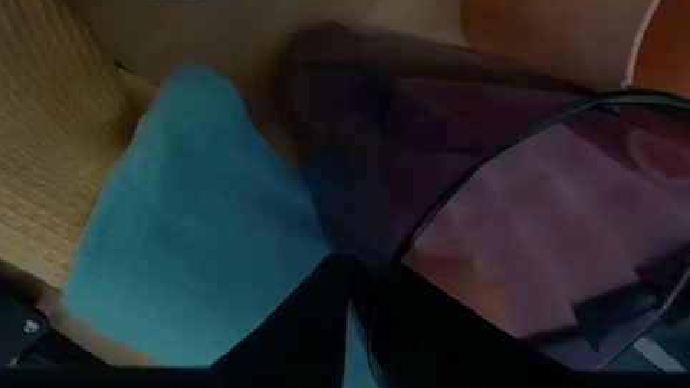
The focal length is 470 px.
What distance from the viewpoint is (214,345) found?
13.4 centimetres

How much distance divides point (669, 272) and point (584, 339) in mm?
28

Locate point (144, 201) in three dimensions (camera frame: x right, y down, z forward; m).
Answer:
(-0.056, 0.002, 0.127)

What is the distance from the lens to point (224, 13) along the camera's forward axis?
23.2cm

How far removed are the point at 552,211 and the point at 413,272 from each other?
0.06 m

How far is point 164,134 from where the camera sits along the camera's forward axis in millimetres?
136

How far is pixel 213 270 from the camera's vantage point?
0.435ft

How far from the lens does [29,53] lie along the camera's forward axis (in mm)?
133

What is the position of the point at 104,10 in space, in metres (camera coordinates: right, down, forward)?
(-0.117, -0.089, 0.220)

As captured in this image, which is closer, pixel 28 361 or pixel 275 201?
pixel 275 201

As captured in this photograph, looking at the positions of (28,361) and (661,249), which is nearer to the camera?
(661,249)

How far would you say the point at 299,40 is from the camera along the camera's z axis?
0.24 meters

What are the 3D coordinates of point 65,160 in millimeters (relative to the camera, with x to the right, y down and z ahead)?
(-79, -10, 128)

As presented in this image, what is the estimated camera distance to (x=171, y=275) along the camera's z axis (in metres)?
0.13

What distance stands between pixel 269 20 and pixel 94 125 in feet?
0.39

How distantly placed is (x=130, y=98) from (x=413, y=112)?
0.11 metres

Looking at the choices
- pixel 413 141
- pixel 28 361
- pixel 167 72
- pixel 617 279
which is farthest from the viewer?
pixel 28 361

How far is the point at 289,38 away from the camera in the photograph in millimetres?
244

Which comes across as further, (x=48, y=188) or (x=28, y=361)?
(x=28, y=361)

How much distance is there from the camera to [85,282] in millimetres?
118

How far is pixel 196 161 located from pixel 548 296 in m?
0.11

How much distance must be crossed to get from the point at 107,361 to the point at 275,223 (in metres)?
0.30

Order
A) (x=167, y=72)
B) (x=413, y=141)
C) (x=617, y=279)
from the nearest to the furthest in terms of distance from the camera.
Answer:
(x=413, y=141) < (x=617, y=279) < (x=167, y=72)
